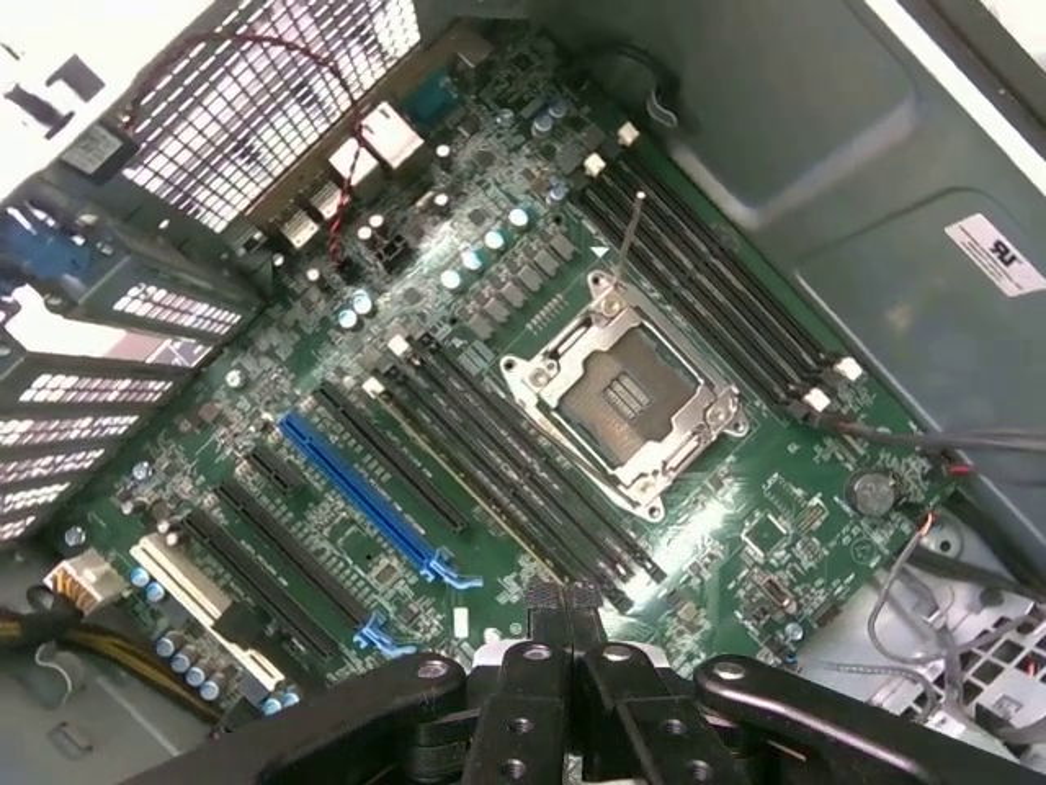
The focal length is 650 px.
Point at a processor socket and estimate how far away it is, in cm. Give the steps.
Position in the image: (618, 388)
Edge pixels: (562, 331), (691, 460)
Size in the image = sqrt((691 - 562)^2 + (460 - 331)^2) = 182 px
Physical size: about 8.3 cm
Distance from the camera = focal length * physical size / size in the image = 650 * 8.3 / 182 = 29.6 cm
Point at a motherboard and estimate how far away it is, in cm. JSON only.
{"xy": [478, 401], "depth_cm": 29.0}
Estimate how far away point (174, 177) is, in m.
0.202
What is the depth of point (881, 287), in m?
0.250
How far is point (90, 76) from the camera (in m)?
0.140
